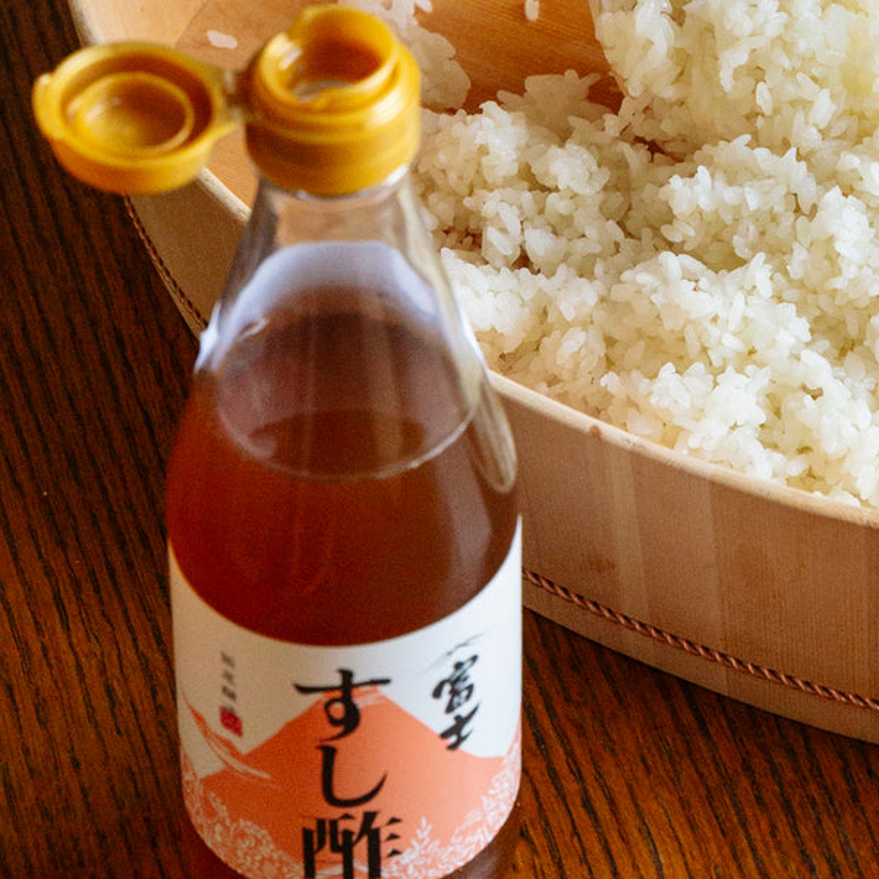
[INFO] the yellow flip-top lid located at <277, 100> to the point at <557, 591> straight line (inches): 8.4
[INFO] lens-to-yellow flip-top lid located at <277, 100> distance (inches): 22.8
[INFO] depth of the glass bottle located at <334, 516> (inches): 25.3
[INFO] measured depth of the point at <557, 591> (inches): 29.9
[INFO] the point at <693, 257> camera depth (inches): 32.1
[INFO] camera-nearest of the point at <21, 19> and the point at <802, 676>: point at <802, 676>
